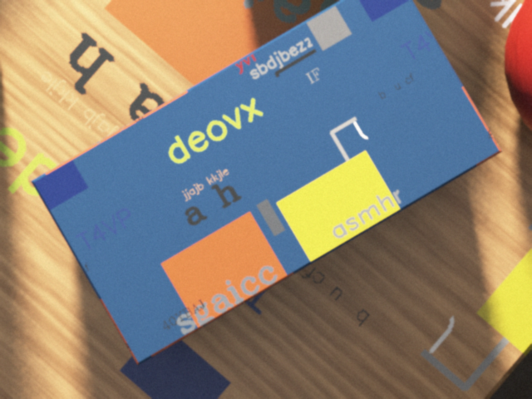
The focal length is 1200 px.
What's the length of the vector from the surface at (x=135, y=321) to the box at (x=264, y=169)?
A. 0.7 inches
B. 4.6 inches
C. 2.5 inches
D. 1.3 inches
C
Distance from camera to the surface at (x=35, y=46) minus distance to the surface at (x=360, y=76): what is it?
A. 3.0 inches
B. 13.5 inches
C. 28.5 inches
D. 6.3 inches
A
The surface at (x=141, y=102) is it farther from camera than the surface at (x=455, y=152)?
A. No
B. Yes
B
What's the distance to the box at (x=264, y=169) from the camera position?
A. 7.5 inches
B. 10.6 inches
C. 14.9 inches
C
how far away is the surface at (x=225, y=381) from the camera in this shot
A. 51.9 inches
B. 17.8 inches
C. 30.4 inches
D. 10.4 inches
B
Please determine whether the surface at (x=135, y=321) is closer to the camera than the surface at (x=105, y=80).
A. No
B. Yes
B
